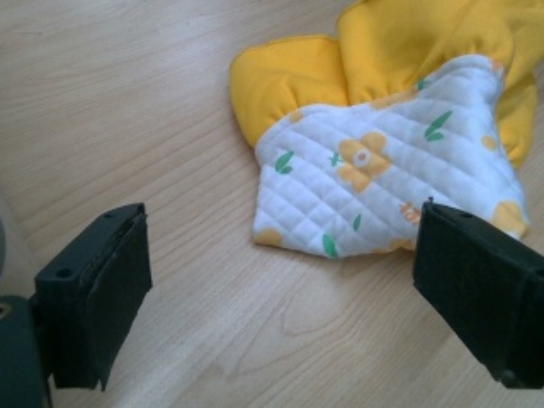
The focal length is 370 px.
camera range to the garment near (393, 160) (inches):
6.8
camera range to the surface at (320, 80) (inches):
8.6
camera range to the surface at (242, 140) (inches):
9.2
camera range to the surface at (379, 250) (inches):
6.8
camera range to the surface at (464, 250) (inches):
3.4
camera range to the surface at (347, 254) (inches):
7.3
